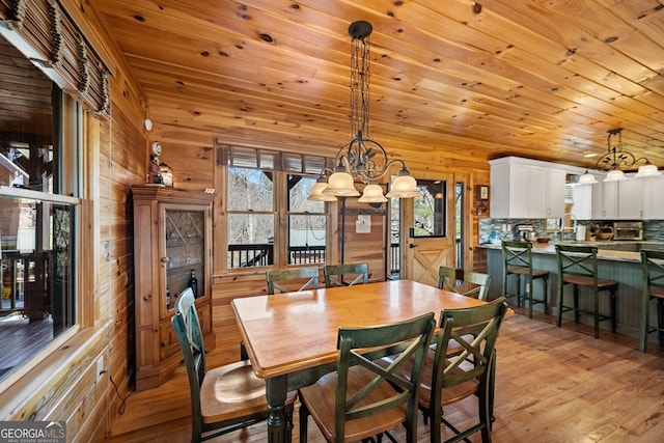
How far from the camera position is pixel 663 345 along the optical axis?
3.02 meters

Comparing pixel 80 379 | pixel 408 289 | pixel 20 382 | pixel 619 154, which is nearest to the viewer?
pixel 20 382

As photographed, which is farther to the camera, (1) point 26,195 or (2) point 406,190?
(2) point 406,190

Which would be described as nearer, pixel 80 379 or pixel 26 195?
pixel 26 195

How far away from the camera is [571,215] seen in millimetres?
6234

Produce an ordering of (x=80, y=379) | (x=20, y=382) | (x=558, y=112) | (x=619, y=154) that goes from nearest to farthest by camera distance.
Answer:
(x=20, y=382)
(x=80, y=379)
(x=558, y=112)
(x=619, y=154)

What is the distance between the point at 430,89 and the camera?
2.67m

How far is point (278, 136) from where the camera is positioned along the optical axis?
3.54 m

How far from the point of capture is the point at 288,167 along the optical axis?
142 inches

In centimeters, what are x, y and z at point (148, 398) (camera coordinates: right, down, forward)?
(-143, 139, 217)

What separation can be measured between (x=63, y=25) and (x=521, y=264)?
533 cm

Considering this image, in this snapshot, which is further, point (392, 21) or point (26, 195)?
point (392, 21)

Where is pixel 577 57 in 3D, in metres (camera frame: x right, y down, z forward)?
(1.87, -1.25, 2.11)

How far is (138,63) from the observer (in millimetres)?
2191

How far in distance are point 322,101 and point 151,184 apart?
1.82 meters

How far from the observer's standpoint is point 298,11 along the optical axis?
1.65 metres

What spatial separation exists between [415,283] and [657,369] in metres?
2.33

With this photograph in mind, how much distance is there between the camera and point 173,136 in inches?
118

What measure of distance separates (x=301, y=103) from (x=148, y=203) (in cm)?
177

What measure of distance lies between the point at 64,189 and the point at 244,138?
2.04 m

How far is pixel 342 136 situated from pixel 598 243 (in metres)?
5.97

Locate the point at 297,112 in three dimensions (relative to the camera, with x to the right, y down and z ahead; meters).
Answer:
(-0.40, -1.27, 3.22)

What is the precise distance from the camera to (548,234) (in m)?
5.85
